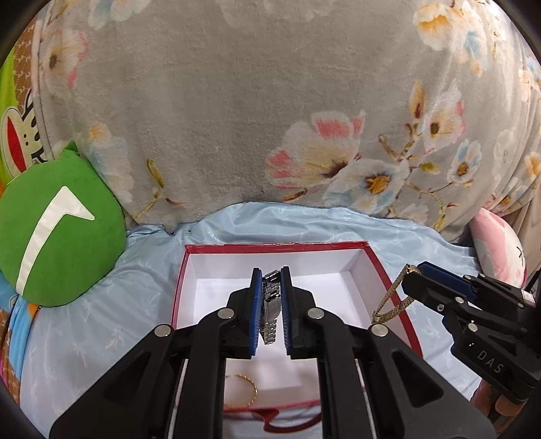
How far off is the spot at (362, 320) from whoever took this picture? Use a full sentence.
From the viewpoint of this photo, the spot at (362, 320) is 0.326 m away.
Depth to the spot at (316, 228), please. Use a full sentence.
The range from the camera to the spot at (316, 228) is 0.446 m.
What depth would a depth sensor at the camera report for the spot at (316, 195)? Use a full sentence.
In camera coordinates, the spot at (316, 195) has a depth of 0.453 m.
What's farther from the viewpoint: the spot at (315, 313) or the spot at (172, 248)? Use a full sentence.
From the camera's viewpoint, the farther of the spot at (315, 313) and the spot at (172, 248) is the spot at (172, 248).
